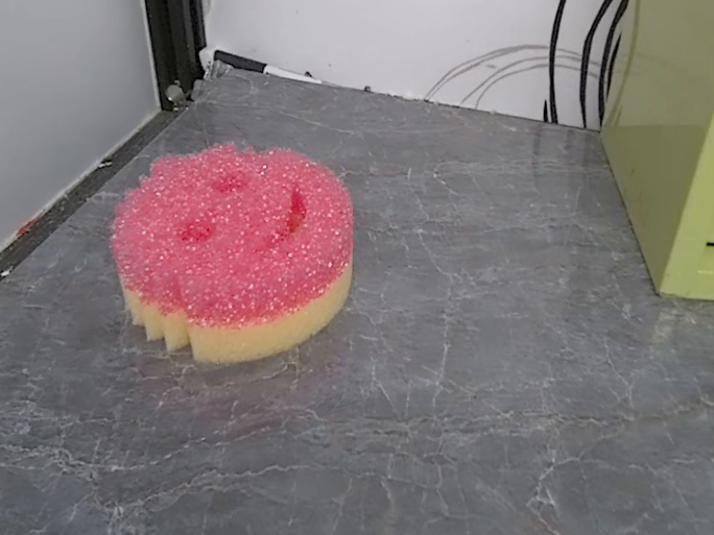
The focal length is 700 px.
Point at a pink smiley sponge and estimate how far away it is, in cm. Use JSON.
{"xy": [234, 227], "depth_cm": 29.4}
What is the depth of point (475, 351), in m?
0.301
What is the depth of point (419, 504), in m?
0.242
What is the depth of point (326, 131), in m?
0.443
